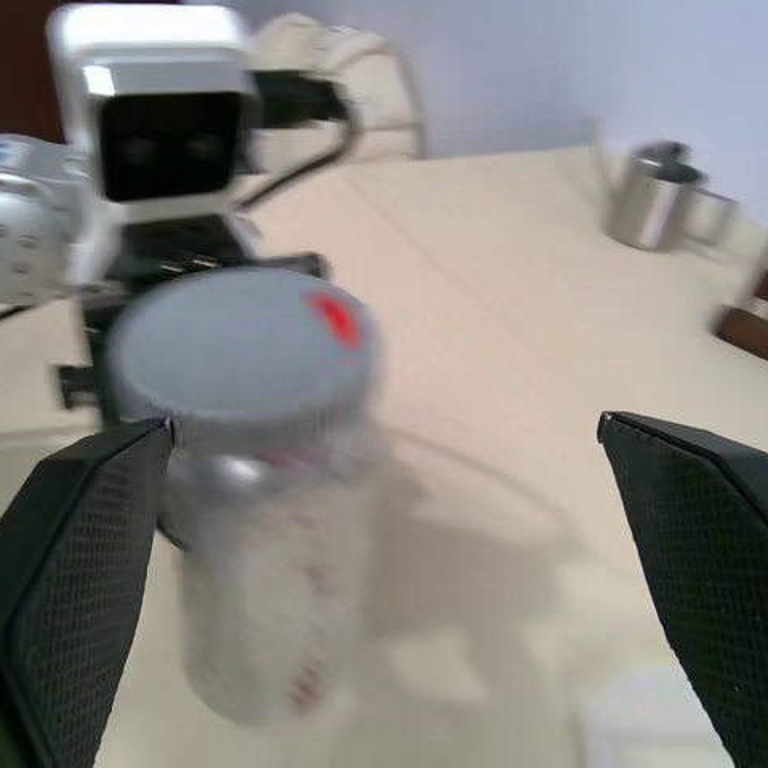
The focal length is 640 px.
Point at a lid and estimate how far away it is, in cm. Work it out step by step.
Position in the image: (256, 356)
Opposite edges: (109, 360), (376, 360)
Size in the image = 376 - 109 = 267 px
Actual size: about 5.1 cm
Depth = focal length * actual size / size in the image = 640 * 5.1 / 267 = 12.2 cm
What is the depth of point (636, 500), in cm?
9.4
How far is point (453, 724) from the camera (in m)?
0.242
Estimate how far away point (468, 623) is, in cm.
27.7
